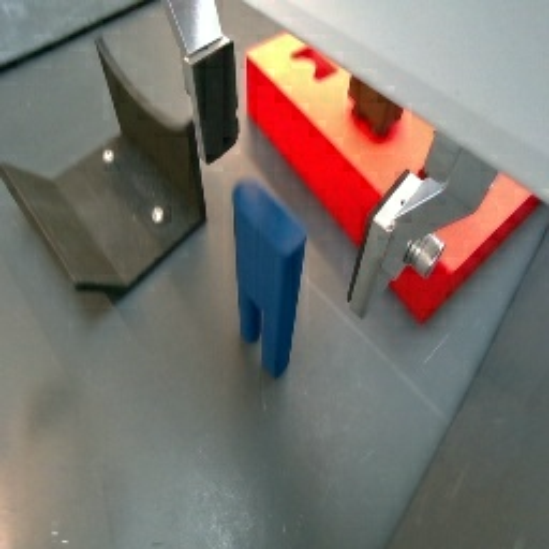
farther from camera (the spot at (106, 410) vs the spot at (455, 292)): The spot at (455, 292)
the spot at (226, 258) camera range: 26 cm
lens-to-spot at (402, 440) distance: 21 cm
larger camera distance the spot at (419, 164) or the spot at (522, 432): The spot at (419, 164)
